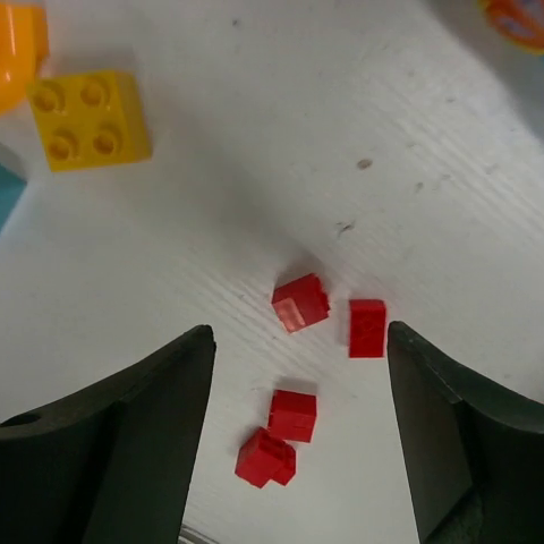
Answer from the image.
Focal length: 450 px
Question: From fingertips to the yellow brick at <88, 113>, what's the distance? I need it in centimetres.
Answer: Approx. 10.6 centimetres

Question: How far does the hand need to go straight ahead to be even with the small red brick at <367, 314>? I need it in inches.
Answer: Approx. 1.2 inches

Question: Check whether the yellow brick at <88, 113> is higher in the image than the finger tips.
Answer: Yes

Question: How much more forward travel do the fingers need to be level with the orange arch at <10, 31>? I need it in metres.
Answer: Approx. 0.085 metres

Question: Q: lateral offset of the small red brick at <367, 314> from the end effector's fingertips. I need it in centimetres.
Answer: Right by 2.7 centimetres

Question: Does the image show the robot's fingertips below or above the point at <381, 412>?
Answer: Above

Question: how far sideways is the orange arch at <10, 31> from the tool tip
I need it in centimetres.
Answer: Left by 10.2 centimetres

